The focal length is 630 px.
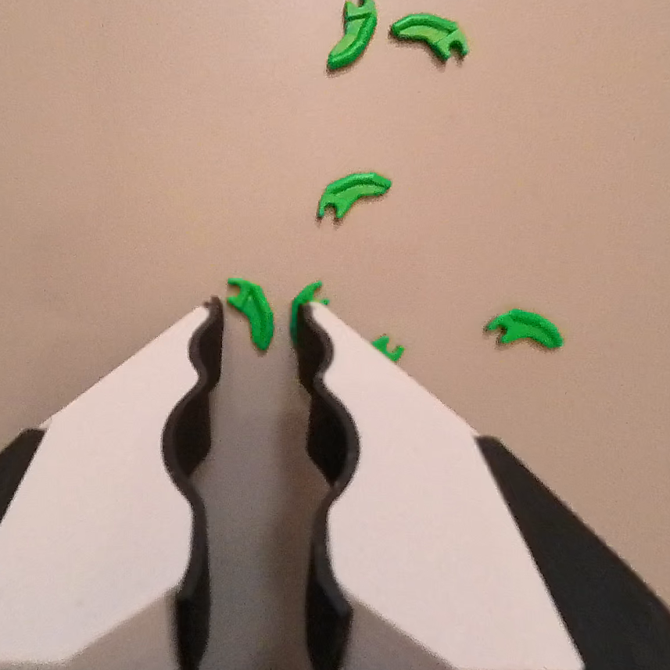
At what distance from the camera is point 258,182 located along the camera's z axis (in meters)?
0.157

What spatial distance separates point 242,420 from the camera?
157 mm

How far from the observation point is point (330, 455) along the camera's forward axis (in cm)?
10.6

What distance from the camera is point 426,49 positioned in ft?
0.532

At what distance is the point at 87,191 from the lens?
15.1 cm

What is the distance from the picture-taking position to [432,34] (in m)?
0.160
